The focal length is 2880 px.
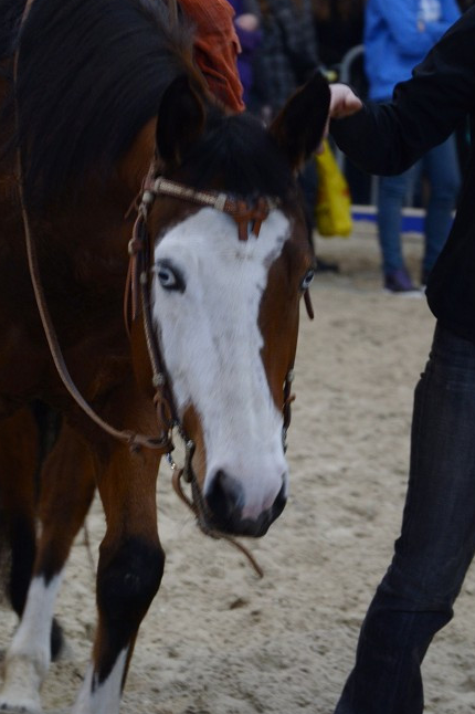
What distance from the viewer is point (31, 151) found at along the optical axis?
5.64 meters

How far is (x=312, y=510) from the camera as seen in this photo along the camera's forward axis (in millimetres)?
10393

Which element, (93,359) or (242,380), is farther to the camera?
(93,359)

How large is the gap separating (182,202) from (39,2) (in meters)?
1.17

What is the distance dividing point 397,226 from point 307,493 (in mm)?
7918

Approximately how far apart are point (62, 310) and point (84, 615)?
2730mm

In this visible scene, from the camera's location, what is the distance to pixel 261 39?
1748cm

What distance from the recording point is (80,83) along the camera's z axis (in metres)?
5.57

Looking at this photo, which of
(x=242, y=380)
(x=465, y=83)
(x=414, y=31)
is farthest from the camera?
(x=414, y=31)

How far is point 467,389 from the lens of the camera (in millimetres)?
5928

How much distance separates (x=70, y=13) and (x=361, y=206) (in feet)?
53.9

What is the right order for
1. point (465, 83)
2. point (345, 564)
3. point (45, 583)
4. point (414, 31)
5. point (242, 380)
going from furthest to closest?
point (414, 31) → point (345, 564) → point (45, 583) → point (465, 83) → point (242, 380)

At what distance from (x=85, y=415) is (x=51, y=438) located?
1.74 meters

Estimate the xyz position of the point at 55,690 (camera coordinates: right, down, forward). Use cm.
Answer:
(-48, 88, 761)

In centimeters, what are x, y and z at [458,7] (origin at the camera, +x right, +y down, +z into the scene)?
(154, -243, 1998)

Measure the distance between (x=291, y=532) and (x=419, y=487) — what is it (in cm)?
388

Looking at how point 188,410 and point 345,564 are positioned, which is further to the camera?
point 345,564

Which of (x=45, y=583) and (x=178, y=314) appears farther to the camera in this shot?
(x=45, y=583)

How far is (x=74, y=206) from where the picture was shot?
18.3ft

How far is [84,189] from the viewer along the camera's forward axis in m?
5.54

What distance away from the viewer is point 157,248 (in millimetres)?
4960

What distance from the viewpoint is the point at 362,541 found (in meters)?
9.79

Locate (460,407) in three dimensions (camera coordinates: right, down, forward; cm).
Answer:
(46, 10, 594)
